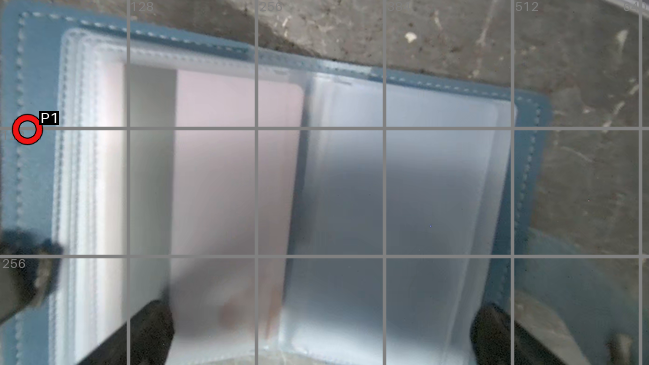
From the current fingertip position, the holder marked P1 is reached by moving 74 mm left, 54 mm up and 11 mm forward.
